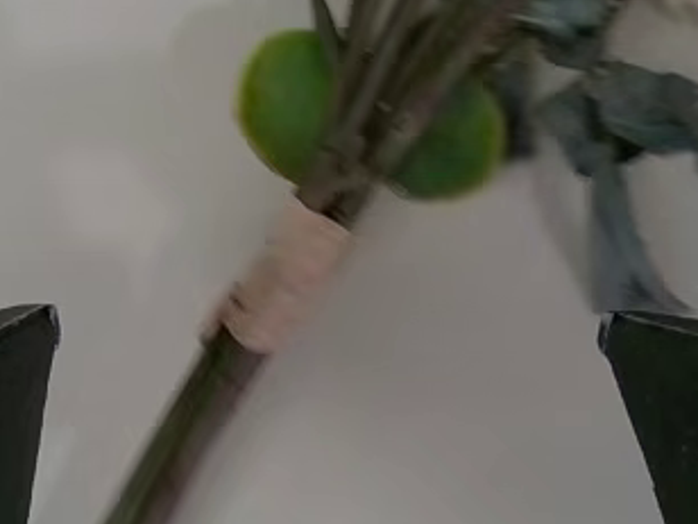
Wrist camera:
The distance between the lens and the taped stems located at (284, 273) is 16.5 cm.
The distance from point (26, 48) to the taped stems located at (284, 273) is 7.6 cm.
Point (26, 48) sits 18.4 cm from the camera.
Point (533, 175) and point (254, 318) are 6.9 cm apart.
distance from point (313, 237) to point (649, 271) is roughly 7.3 cm
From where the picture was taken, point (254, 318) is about 16.7 cm away.
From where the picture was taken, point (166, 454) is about 16.6 cm away.
